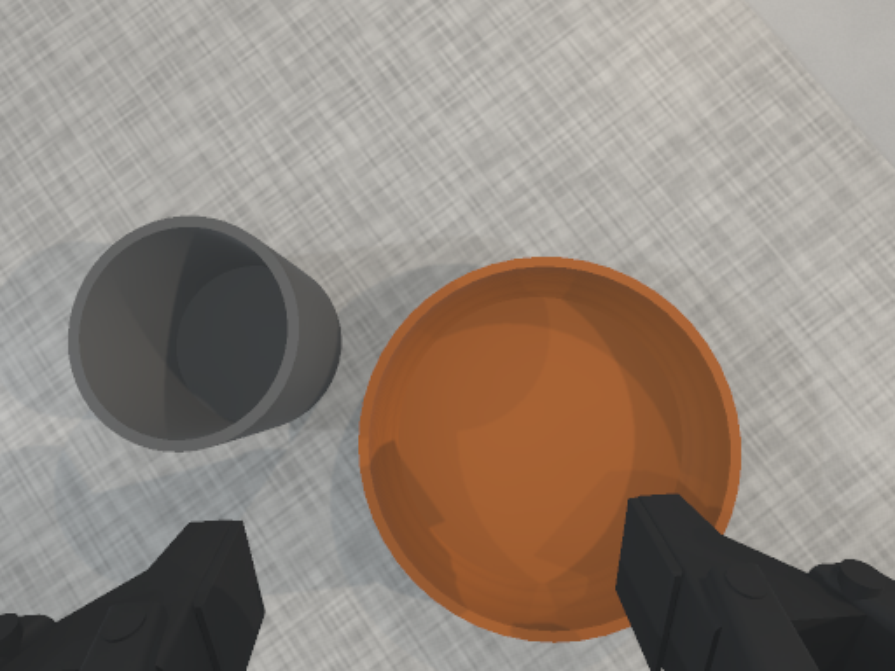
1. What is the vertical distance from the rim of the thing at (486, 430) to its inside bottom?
1.2 cm
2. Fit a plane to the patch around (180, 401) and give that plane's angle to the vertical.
2 degrees
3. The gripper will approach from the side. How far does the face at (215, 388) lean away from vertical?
90 degrees
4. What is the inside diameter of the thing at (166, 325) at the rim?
4.2 cm
